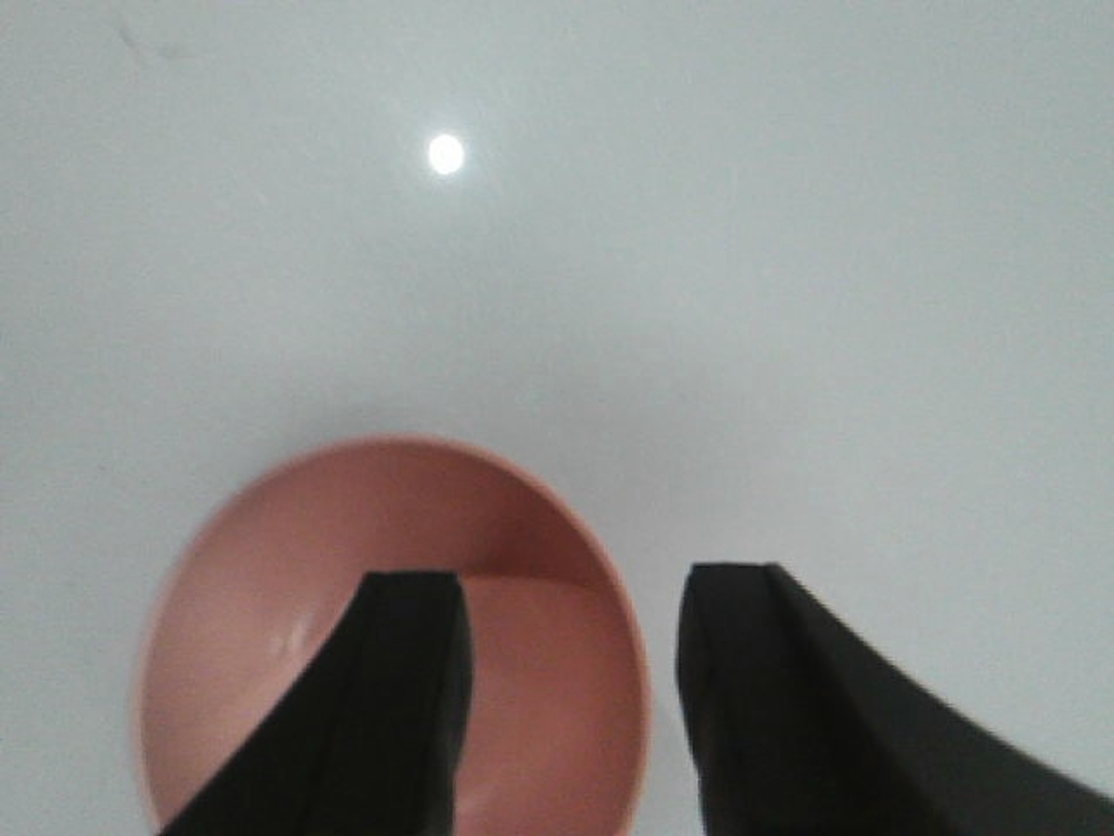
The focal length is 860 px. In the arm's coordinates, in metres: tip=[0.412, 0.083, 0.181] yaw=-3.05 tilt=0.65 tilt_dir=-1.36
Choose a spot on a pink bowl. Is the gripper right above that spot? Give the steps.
Pink bowl: at (261, 587)
Spot straight below the gripper: (612, 641)
Offset right in the picture ≈ -0.102 m
Offset up in the picture ≈ 0.017 m
Picture right, in the arm's axes = (cos(yaw), sin(yaw)) = (cos(-3.05), sin(-3.05)) = (-0.996, -0.091)
Picture up, in the arm's axes = (-sin(yaw), cos(yaw)) = (0.091, -0.996)
Move = offset right × picture right + offset up × picture up = -0.102 × (-0.996, -0.091) + 0.017 × (0.091, -0.996) = (0.103, -0.008) m
New position = tip + move = (0.412, 0.083) + (0.103, -0.008) = (0.515, 0.075) m
Distance to move = √(0.103² + (-0.008)²) = 0.103 m
Lined up (within 0.02 m)? 0.103 ≥ 0.02, so no
